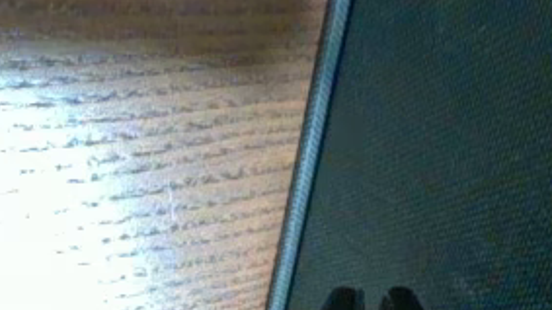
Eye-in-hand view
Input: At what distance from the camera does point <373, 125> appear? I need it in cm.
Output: Its depth is about 10.9 centimetres.
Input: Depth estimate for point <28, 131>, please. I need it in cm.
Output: Estimated at 10.0 centimetres.
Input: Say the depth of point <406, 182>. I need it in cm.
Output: Looks like 10.3 centimetres.
